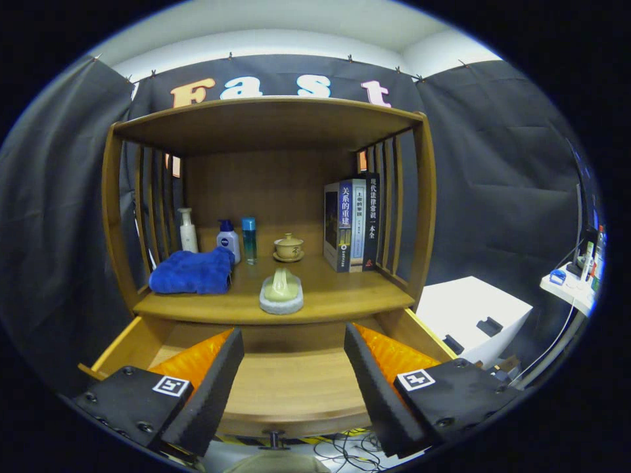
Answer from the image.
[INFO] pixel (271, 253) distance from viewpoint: 70.7 cm
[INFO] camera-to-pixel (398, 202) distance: 45.2 cm
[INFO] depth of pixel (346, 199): 52.2 cm
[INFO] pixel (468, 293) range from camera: 67.0 cm
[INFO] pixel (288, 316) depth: 33.9 cm
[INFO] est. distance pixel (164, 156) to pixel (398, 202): 60.0 cm
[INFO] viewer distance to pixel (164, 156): 42.9 cm
